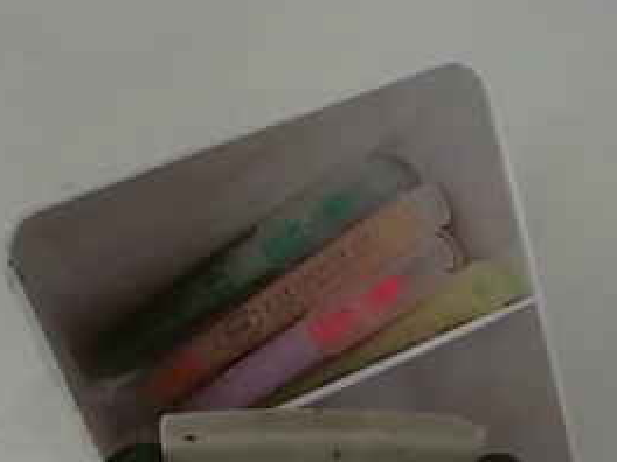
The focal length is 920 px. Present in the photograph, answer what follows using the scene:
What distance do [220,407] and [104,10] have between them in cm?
15.1

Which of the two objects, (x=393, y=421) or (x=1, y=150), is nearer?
(x=393, y=421)

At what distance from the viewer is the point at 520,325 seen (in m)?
0.20

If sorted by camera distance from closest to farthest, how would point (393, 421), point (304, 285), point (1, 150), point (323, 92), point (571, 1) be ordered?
1. point (393, 421)
2. point (304, 285)
3. point (1, 150)
4. point (323, 92)
5. point (571, 1)

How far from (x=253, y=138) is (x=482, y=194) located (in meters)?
0.05

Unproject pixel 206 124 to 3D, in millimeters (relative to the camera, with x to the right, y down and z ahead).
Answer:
(-32, -33, 303)

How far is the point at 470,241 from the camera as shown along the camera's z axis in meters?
0.20

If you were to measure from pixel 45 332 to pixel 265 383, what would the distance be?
65 mm

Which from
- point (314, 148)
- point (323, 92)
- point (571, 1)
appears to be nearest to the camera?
point (314, 148)

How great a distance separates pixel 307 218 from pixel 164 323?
5.7cm

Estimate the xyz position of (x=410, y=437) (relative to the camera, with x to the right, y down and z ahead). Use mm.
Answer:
(16, 33, 143)

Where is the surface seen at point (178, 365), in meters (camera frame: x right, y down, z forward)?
(-0.033, 0.035, 0.236)

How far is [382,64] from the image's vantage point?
31.9 centimetres

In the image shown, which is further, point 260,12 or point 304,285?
point 260,12

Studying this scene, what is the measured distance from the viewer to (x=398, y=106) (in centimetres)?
18.0

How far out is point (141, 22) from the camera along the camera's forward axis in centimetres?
30.9

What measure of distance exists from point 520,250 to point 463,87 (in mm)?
35

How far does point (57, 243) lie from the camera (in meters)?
0.17

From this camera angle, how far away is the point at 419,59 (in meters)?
0.32

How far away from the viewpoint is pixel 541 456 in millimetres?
209

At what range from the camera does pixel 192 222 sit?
0.656 feet

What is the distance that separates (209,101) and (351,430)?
18.0 centimetres
